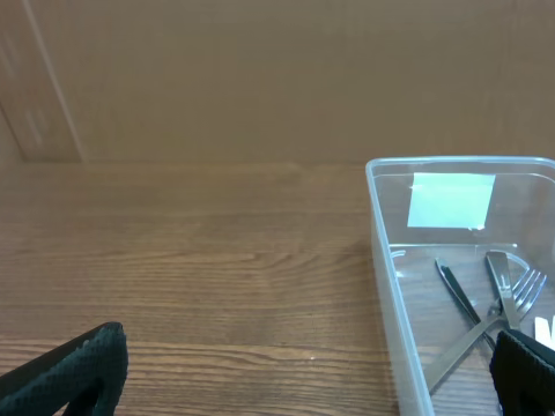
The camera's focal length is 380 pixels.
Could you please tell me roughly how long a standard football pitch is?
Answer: A standard football pitch is roughly 105 metres long.
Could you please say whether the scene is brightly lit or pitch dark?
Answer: Fairly well lit.
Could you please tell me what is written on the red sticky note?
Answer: The note is pale green and looks blank.
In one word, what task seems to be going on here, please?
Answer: Sorting
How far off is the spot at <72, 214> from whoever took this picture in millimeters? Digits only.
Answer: 514
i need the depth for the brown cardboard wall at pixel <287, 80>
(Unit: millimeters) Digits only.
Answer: 553
